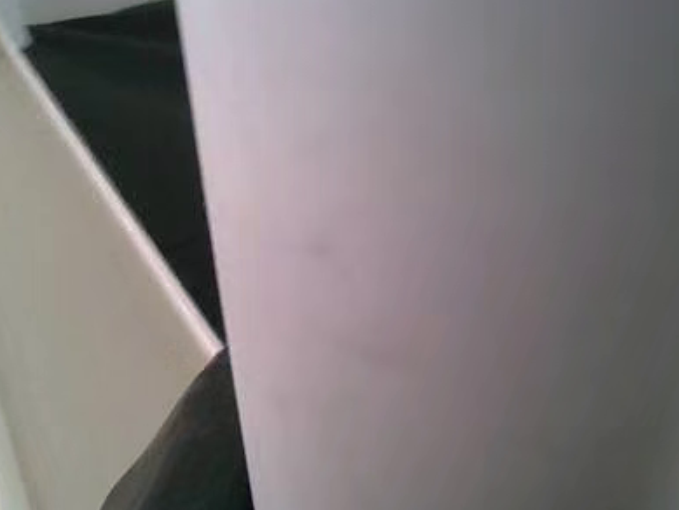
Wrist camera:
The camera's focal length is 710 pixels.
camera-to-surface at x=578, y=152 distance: 1.7 inches
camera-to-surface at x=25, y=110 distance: 10.9 inches
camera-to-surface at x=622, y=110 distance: 1.6 inches
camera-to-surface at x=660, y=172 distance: 1.7 inches
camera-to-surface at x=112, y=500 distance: 2.4 inches
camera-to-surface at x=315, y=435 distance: 2.1 inches
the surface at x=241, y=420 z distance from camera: 2.3 inches
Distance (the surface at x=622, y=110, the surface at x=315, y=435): 1.2 inches
